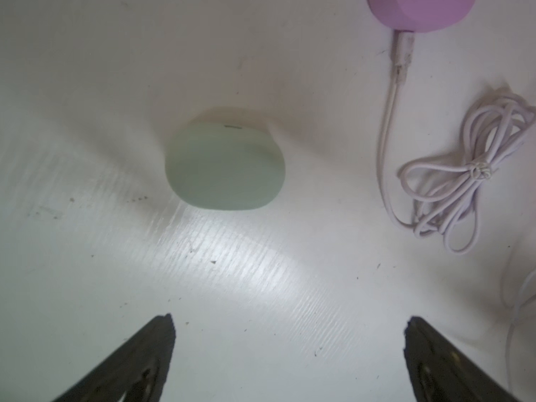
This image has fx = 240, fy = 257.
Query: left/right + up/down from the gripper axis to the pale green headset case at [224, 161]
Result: left 3 centimetres and up 5 centimetres
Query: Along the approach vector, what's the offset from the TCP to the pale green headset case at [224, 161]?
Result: 4 centimetres
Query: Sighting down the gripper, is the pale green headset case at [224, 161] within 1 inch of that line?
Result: nope
